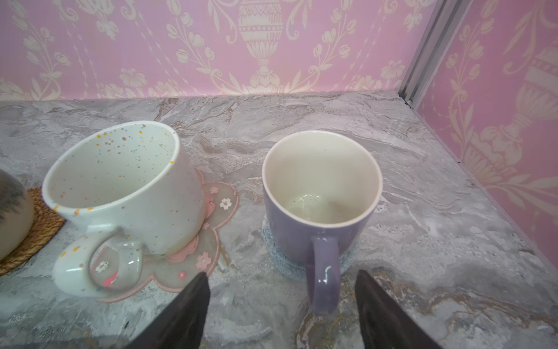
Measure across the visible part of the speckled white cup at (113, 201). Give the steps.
True size ≈ 10.8 cm
Edges: (86, 138), (141, 265)
Size in pixels = √((141 − 86)² + (265 − 138)²) = 138 px
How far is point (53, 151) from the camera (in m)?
0.303
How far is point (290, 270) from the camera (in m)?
0.183
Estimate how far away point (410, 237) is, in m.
0.207
